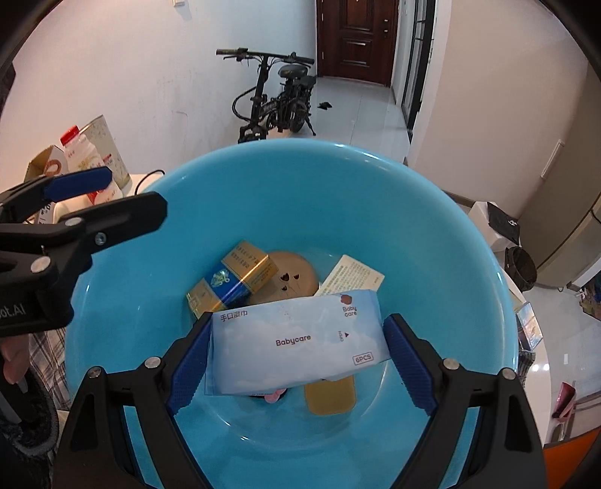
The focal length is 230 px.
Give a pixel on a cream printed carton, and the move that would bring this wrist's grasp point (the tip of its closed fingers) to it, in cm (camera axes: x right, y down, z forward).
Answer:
(349, 278), offset (3.9, -1.5, 5.6)

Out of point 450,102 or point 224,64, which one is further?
point 224,64

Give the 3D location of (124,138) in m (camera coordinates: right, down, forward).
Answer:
(-0.724, -0.471, 0.657)

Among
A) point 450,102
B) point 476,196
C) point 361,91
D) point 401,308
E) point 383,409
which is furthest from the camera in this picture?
point 361,91

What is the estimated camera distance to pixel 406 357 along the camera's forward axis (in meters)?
0.080

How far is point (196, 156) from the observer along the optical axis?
3.817 ft

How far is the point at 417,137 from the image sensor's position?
120.0 centimetres

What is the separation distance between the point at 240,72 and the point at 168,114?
74.1cm

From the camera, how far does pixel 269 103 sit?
114.1cm

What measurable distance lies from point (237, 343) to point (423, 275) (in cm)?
14.8

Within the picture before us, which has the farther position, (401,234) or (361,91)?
(361,91)

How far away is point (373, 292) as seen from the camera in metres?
0.119

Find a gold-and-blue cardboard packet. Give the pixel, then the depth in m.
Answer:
(233, 278), 0.196 m

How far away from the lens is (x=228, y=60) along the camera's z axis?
3.429 ft

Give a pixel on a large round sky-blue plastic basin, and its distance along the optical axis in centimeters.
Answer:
(432, 241), 15.7 centimeters

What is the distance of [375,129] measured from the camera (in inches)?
74.82

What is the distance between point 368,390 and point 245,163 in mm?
230

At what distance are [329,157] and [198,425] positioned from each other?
0.835 feet

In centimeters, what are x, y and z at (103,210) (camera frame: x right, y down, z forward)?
(-7.4, -1.6, 6.2)

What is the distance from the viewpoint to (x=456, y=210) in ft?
0.462
